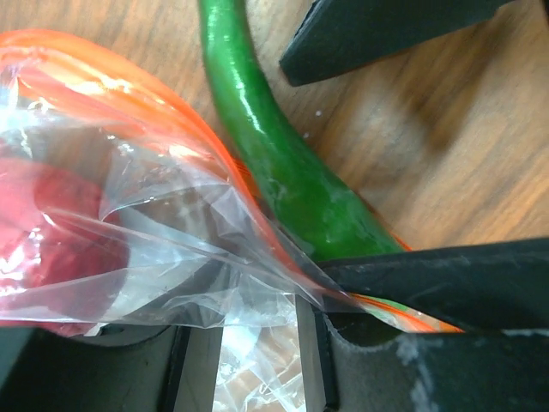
- how far between the spot at pixel (406, 124) and the spot at pixel (190, 84)
[cm] Format: JSON
- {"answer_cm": 8.6}
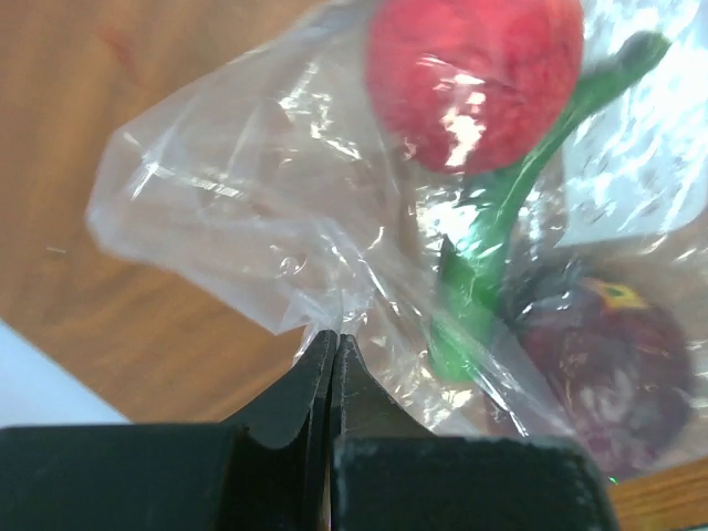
- how far between the spot at pixel (635, 27) and the spot at pixel (556, 365)
[cm] Format: JSON
- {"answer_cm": 14.3}
